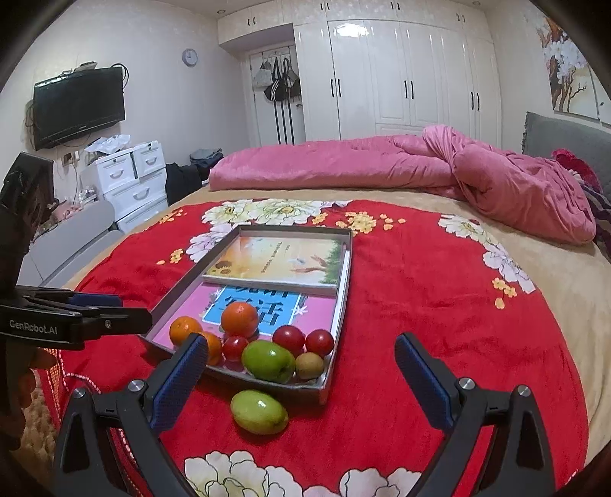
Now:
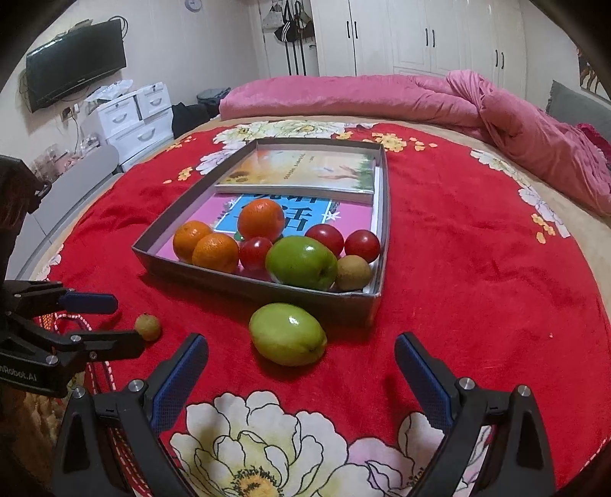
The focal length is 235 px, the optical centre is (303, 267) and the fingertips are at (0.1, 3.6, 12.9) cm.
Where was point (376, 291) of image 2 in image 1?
[323, 383]
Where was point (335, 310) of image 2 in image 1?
[294, 395]
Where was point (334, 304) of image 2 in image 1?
[292, 392]
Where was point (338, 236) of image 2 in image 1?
[300, 336]
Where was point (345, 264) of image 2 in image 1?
[302, 362]
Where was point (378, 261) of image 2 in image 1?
[332, 355]
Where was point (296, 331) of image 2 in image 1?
[263, 412]
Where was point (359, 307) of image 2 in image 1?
[311, 394]
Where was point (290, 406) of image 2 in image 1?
[261, 462]
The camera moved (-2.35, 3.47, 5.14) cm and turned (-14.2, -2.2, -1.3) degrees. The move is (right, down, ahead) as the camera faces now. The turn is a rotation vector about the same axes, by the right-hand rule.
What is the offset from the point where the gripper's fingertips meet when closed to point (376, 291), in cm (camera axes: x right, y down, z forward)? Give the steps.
Match in image 1: (323, 383)
Lens distortion: small
Corrected for the turn = (323, 383) rotated by (14.2, 2.2, 1.3) degrees = (328, 318)
Shift in x = 328 - 376 = -48 px
Pixels from centre = 328 - 303 = 25 px
Depth = (focal length · move right - pixels from centre · move ahead) / shift = (235 · (-2.35) - 25 · 5.14) / (-48) = (-552.25 - 128.5) / (-48) = -680.75 / (-48) = 14.2 cm
Right of the camera ≈ 4.6 cm
Down from the camera ≈ 1.5 cm
Offset = (right, down, depth) - fingertips = (4.6, 1.5, 14.2) - (0.1, 3.6, 12.9) = (4.5, -2.1, 1.3) cm
If I closed now, would that point be between the fingertips? no
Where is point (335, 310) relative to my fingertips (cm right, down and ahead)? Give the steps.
Match in image 1: (294, 395)
Lens distortion: too large to triangulate
Depth ≈ 14.7 cm
Right of the camera = (x - centre x) · depth / focal length = (335 - 303) · 14.7 / 235 = 2.0 cm
Down from the camera = (y - centre y) · depth / focal length = (310 - 267) · 14.7 / 235 = 2.7 cm
Offset = (right, down, depth) - fingertips = (2.0, 2.7, 14.7) - (0.1, 3.6, 12.9) = (1.9, -0.9, 1.8) cm
If I closed now, would that point be between the fingertips? no
